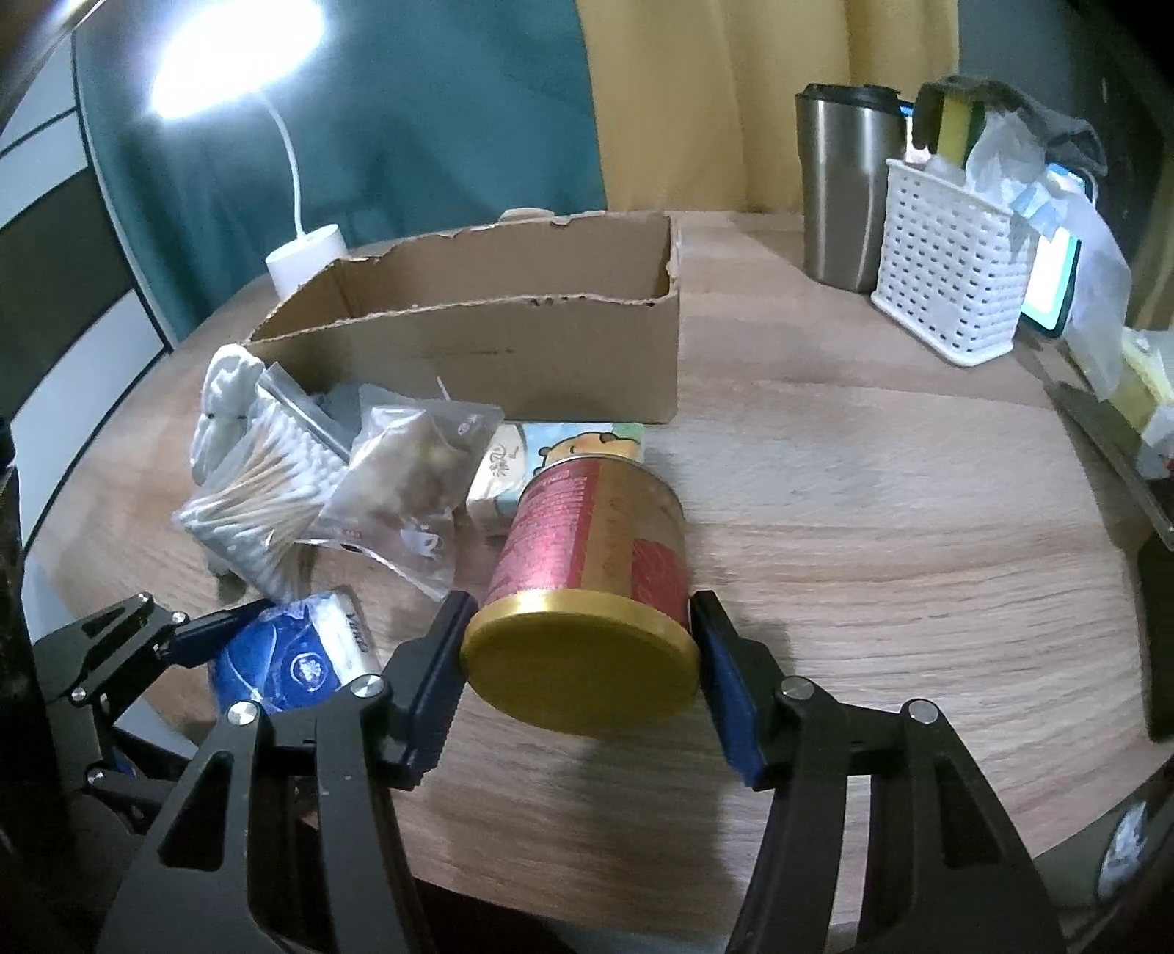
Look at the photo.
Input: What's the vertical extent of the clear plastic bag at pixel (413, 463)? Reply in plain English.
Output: It stands 42 millimeters high.
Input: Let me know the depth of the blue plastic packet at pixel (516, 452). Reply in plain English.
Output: It's 177 millimeters away.
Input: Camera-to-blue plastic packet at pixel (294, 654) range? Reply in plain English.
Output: Around 134 millimeters.
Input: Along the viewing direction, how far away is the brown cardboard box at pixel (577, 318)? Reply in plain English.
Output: Looks like 171 millimeters.
